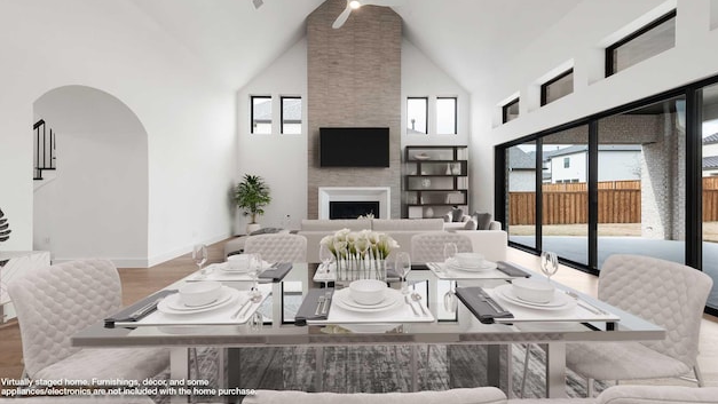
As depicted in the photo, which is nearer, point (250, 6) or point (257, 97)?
point (250, 6)

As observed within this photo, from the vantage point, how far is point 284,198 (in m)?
8.39

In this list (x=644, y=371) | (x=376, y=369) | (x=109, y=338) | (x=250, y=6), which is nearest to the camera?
(x=109, y=338)

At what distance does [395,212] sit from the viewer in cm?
802

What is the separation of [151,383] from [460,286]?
126 cm

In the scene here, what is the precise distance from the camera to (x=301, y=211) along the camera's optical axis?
27.6 ft

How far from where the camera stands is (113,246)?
4617 millimetres

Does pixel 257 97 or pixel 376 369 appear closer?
pixel 376 369

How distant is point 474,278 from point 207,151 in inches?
241

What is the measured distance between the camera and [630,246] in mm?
3819

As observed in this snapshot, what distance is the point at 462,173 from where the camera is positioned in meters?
8.11

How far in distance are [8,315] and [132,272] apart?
1.52 m

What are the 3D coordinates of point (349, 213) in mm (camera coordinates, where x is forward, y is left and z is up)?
(8110, 210, -263)

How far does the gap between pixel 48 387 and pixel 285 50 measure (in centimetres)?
817

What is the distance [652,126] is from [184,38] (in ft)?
20.5

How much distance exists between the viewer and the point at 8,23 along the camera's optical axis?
2891mm

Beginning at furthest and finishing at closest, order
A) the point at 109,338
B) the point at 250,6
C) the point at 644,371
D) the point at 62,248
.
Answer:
the point at 250,6 → the point at 62,248 → the point at 644,371 → the point at 109,338

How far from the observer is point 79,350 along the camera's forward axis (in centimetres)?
141

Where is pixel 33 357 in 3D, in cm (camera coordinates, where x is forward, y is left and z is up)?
(126, 118, -56)

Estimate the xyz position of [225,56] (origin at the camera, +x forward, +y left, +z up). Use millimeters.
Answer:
(6466, 2489, 2707)

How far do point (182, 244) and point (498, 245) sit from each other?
4.76 metres

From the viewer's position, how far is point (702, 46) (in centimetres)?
283

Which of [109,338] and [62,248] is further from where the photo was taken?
[62,248]
